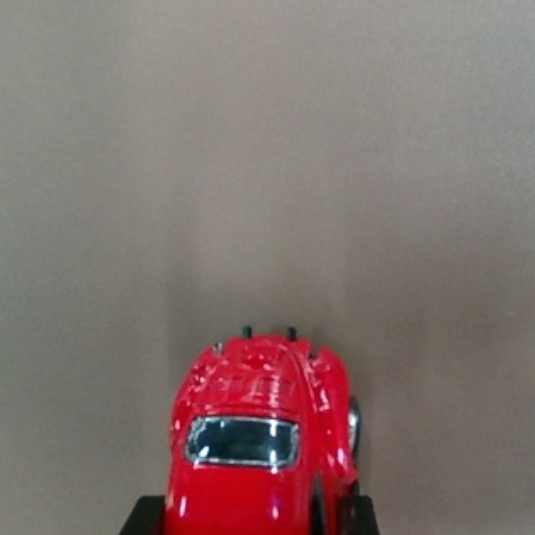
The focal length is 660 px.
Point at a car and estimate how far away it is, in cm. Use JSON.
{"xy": [264, 437], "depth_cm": 14.0}
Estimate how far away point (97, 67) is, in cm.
17.5
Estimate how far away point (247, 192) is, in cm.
16.8
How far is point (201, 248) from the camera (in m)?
0.172
